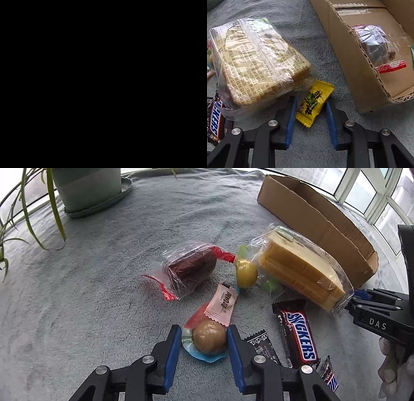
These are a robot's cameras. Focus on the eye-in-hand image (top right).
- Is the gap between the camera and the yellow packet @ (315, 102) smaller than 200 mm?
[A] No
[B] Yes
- [B]
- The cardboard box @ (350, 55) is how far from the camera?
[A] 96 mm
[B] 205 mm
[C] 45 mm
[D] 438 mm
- [A]
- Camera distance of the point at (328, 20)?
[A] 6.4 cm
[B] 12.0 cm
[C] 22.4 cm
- [B]
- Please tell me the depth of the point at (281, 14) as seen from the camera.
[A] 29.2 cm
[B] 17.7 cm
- [B]
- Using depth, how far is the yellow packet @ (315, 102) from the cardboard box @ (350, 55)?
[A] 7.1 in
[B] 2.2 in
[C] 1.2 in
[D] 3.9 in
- [B]
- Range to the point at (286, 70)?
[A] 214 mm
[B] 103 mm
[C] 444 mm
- [B]
